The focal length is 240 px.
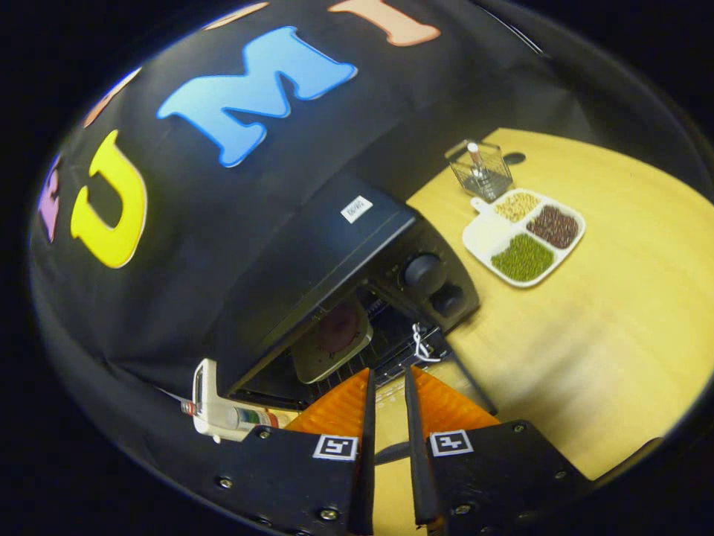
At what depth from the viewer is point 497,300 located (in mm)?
272

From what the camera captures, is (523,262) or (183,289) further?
(183,289)

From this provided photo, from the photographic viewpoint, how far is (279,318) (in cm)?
22.5

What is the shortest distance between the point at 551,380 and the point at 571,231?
8.83 inches

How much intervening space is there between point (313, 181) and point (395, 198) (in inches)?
11.24

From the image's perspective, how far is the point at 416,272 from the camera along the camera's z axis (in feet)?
0.62

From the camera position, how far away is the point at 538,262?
24.4cm

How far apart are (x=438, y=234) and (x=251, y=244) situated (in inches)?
16.22

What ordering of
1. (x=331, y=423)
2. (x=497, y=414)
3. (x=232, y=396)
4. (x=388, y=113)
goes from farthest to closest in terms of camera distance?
(x=388, y=113) → (x=232, y=396) → (x=497, y=414) → (x=331, y=423)

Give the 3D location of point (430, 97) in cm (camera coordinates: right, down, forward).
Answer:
(14.7, -43.1, 38.0)

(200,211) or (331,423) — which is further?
(200,211)

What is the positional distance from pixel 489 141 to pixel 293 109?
0.49 m

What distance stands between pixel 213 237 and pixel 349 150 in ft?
1.14

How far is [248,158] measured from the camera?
378mm

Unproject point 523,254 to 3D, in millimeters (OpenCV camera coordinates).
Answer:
(225, -22, 265)

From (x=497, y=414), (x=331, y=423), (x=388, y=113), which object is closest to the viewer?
(x=331, y=423)

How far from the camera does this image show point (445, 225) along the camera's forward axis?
1.344 ft

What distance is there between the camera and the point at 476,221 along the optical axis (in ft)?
1.14

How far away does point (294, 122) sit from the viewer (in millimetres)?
363

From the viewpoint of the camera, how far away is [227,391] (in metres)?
0.24

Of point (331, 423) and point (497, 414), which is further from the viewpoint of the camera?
point (497, 414)

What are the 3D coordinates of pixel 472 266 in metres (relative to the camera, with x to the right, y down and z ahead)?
(0.172, -0.003, 0.325)

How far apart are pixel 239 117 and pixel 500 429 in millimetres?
545
